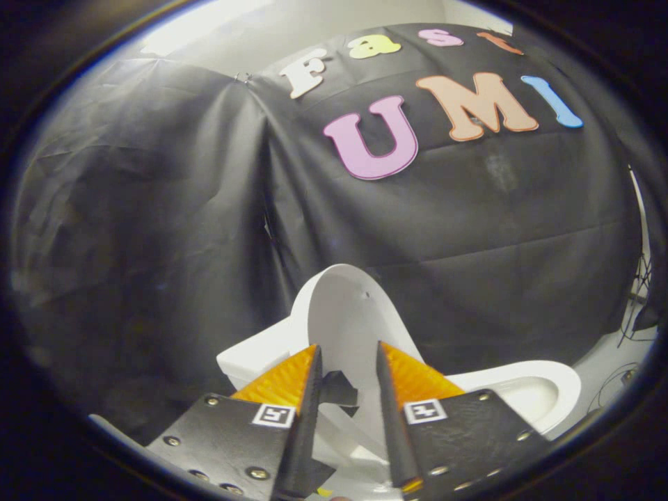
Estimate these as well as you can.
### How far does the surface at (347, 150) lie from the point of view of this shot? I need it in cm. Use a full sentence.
The distance between the lens and the surface at (347, 150) is 77.7 centimeters.

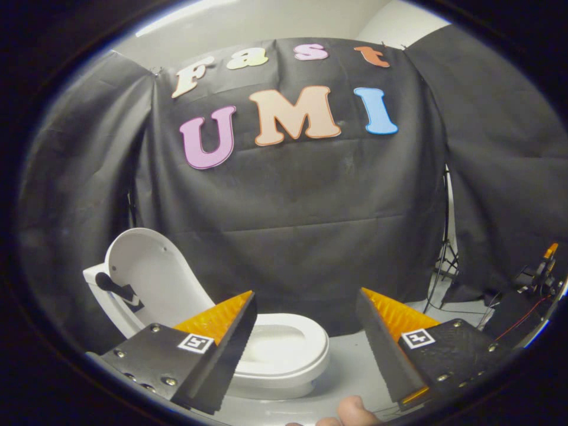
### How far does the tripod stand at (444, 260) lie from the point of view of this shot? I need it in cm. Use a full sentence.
The distance between the lens and the tripod stand at (444, 260) is 78.8 centimeters.

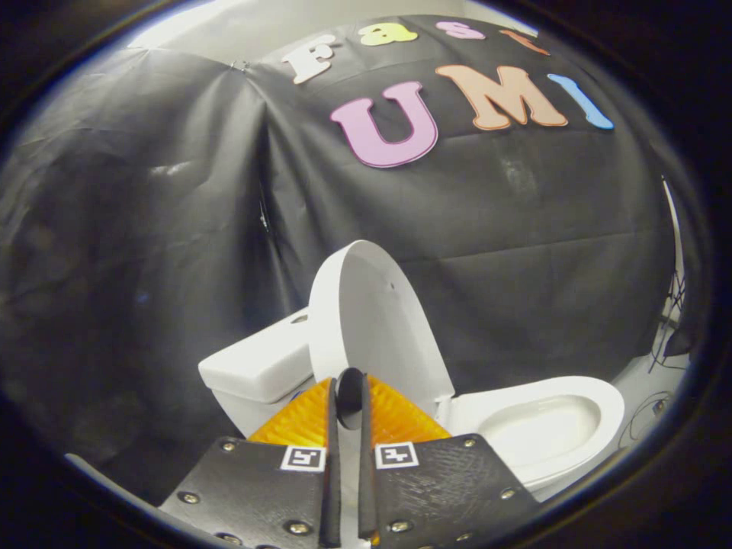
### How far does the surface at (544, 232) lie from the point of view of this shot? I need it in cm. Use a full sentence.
The distance between the lens and the surface at (544, 232) is 57.0 centimeters.

